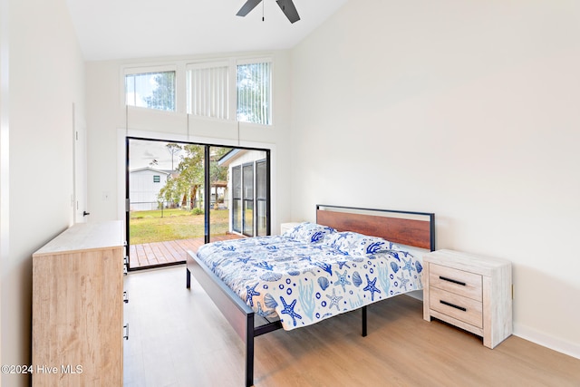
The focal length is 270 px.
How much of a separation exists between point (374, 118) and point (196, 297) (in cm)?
322

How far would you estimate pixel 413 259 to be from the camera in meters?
2.96

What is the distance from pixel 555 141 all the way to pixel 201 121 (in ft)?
14.6

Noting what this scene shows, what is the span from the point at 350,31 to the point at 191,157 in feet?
10.6

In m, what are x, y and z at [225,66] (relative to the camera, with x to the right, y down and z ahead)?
(-1.16, -2.27, 4.85)

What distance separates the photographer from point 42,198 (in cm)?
172

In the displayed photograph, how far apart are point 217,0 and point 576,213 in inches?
162

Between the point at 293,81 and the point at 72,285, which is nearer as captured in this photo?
the point at 72,285

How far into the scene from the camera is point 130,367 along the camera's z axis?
1963 mm

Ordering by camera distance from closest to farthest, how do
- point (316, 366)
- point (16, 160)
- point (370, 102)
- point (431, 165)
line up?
point (16, 160)
point (316, 366)
point (431, 165)
point (370, 102)

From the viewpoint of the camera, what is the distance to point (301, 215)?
17.2 ft

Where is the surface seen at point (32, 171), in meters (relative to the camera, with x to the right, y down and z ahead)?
(-1.47, -0.12, 1.54)

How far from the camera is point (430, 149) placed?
3047 millimetres

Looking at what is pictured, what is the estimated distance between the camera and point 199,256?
3.16 m

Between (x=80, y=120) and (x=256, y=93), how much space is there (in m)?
2.89

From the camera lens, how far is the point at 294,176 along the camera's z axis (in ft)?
17.9

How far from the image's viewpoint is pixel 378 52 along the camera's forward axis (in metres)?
3.64

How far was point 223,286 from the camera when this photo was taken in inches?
90.5

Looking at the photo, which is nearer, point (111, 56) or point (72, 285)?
point (72, 285)

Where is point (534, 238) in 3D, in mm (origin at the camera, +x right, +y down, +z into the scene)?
(2072, 384, 2295)

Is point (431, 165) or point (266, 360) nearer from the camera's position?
point (266, 360)

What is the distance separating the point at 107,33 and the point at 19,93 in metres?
2.54

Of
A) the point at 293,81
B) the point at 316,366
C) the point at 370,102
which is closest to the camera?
the point at 316,366
